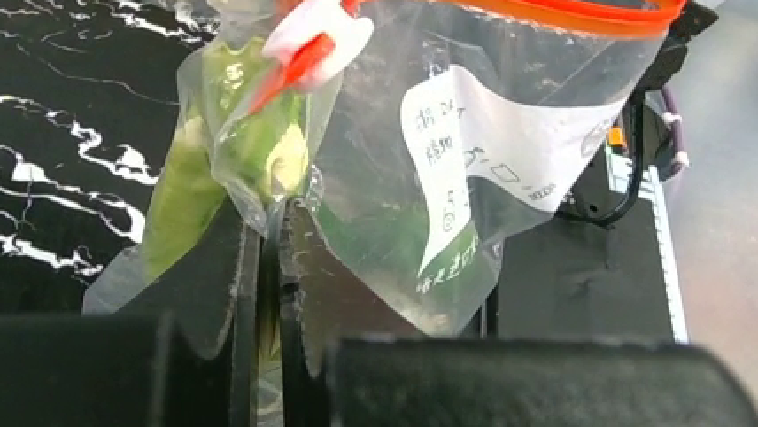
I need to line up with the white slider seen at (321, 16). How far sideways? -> right: 8 millimeters
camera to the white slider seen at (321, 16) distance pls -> 107 millimeters
